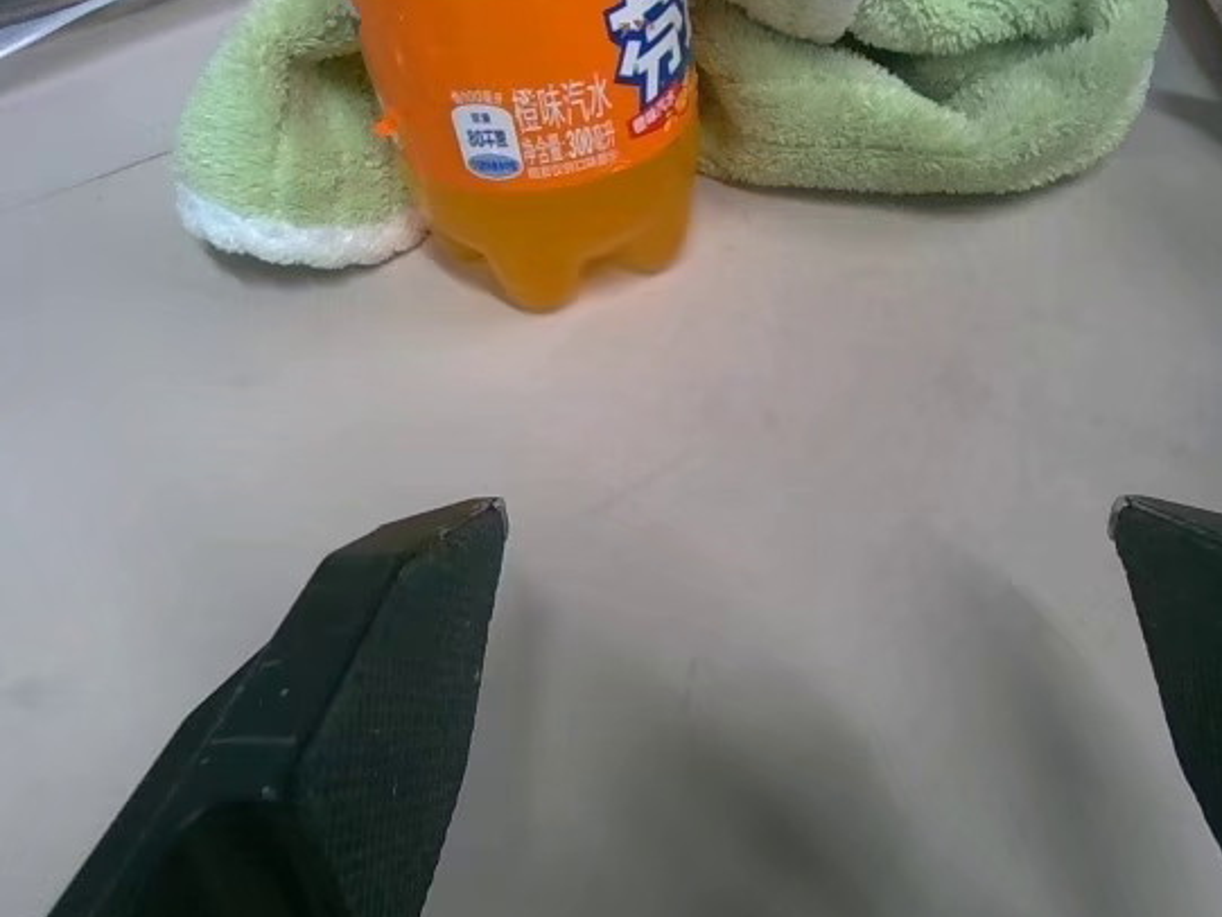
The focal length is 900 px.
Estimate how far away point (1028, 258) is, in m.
0.174
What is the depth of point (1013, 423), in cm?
14.9
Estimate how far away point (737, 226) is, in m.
0.184
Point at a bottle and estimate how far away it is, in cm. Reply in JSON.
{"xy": [518, 93], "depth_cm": 14.0}
